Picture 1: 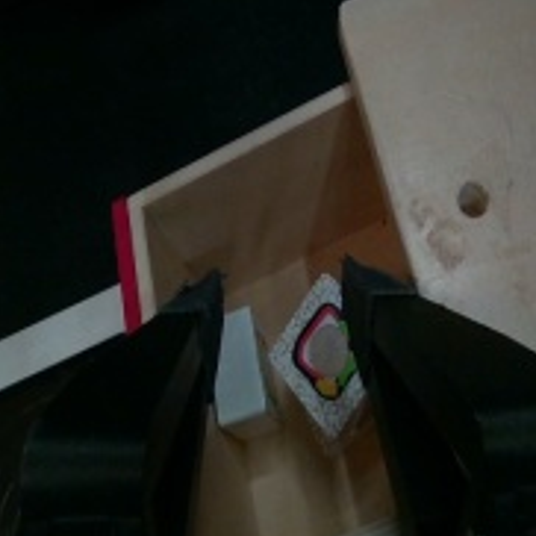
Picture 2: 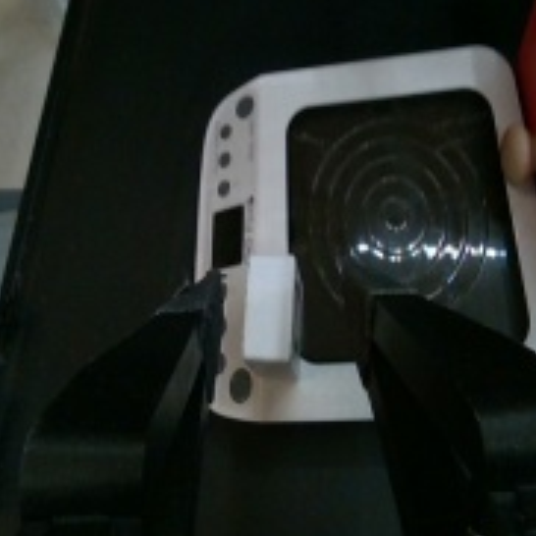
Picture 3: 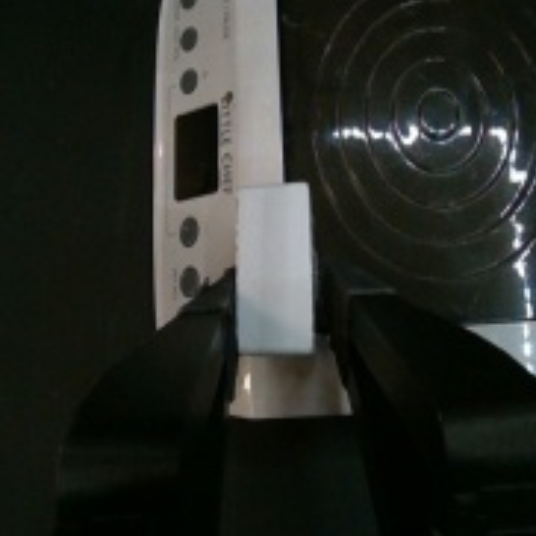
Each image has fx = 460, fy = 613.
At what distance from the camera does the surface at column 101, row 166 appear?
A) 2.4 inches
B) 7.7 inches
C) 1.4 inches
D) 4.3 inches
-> B) 7.7 inches
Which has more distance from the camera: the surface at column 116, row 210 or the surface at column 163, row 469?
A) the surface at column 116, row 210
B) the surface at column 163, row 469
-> A) the surface at column 116, row 210
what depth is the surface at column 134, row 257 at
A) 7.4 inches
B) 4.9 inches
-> A) 7.4 inches
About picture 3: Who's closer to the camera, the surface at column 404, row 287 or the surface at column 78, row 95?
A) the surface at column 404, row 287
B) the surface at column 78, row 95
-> A) the surface at column 404, row 287
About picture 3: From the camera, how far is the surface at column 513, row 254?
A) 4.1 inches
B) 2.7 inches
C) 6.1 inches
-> C) 6.1 inches
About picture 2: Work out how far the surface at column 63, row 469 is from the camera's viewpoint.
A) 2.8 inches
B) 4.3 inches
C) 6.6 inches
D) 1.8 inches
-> A) 2.8 inches
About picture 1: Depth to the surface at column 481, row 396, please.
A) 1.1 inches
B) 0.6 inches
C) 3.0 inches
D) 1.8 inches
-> C) 3.0 inches
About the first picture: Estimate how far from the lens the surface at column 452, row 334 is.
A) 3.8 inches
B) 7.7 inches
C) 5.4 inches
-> A) 3.8 inches
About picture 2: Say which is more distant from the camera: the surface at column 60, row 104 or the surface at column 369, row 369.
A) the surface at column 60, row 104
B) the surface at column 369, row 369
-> A) the surface at column 60, row 104
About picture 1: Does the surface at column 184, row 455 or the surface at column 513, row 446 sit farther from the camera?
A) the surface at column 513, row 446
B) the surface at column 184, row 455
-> B) the surface at column 184, row 455
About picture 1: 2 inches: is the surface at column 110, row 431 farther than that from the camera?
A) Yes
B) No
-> A) Yes
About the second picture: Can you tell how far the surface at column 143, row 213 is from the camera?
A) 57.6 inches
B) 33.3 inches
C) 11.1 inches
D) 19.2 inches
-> C) 11.1 inches
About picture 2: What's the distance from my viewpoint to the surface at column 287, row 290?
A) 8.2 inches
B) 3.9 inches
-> A) 8.2 inches
